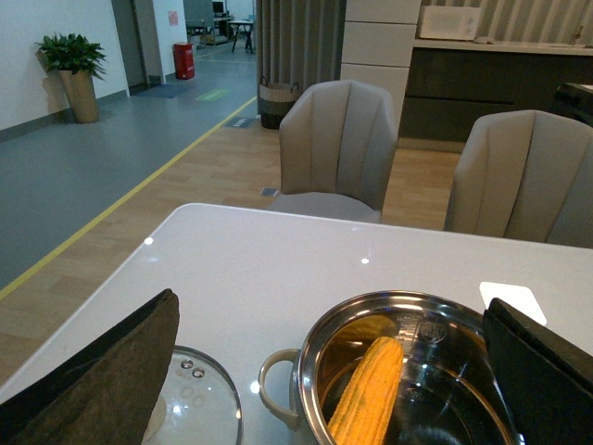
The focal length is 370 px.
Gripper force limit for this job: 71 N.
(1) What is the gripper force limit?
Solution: The gripper force limit is 71 N.
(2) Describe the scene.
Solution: A white table holds a shiny metal pot with an ear of corn inside, and a glass lid lies beside it. Two grey padded chairs stand on the far side of the table. Behind them are a kitchen counter with a white microwave, a potted plant and a walkway edged by a yellow line.
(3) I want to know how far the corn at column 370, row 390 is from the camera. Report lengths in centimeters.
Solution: It's roughly 33.5 cm from the lens.
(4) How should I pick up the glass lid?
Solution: Grip its knob and lift gently.
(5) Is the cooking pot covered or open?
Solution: The cooking pot is open.
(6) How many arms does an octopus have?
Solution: An octopus has eight arms.
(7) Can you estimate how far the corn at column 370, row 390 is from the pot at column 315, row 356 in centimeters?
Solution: Approximately 5.8 cm.
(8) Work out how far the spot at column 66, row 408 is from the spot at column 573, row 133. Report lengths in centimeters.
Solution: roughly 133.8 cm
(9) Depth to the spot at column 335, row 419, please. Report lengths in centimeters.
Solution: Estimated at 31.6 cm.
